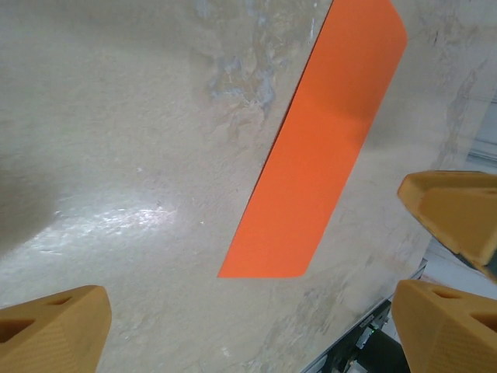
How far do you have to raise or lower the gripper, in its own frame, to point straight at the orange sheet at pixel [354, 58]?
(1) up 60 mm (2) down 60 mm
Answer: (1) up 60 mm
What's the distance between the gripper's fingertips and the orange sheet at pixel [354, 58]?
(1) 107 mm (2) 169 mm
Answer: (2) 169 mm
